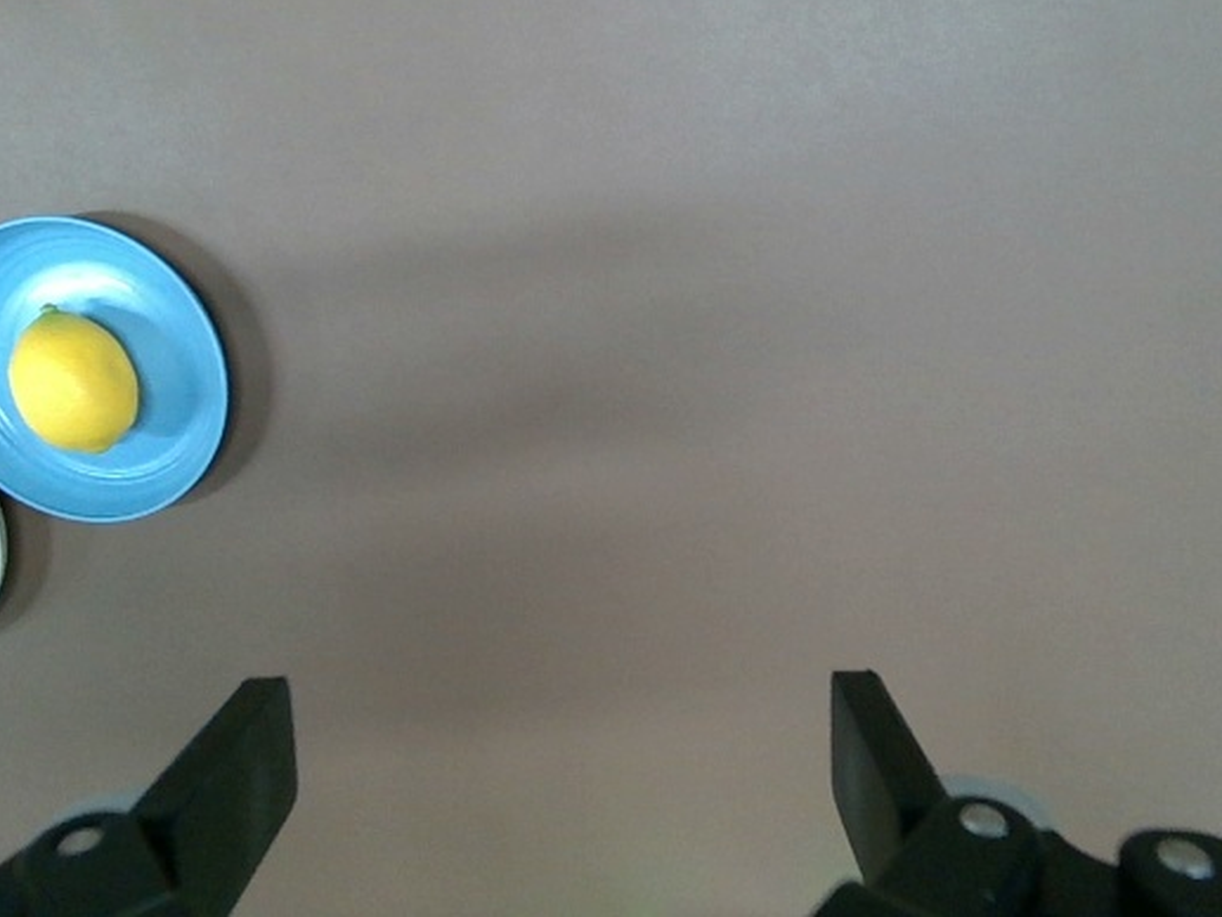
### the lemon, width
Report lengths in cm.
roughly 7.8cm

